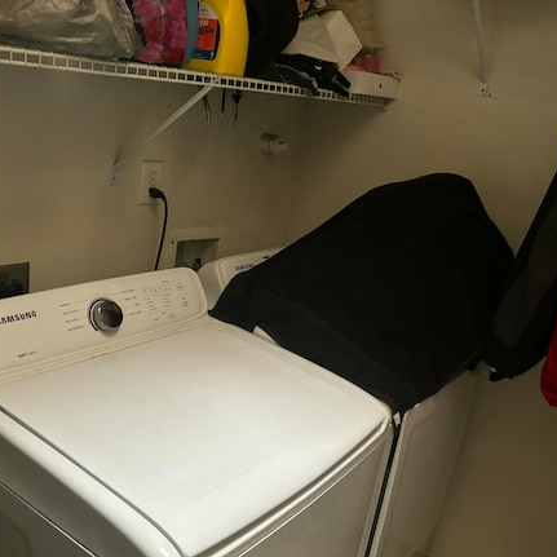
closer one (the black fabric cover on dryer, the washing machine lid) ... washing machine lid
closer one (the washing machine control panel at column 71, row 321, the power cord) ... washing machine control panel
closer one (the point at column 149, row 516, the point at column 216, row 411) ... point at column 149, row 516
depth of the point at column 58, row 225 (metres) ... 2.10
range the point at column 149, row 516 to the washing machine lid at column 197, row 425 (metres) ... 0.25
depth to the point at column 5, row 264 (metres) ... 2.02
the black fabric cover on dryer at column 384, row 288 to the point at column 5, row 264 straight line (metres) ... 0.85
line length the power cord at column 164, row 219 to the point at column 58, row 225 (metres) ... 0.35
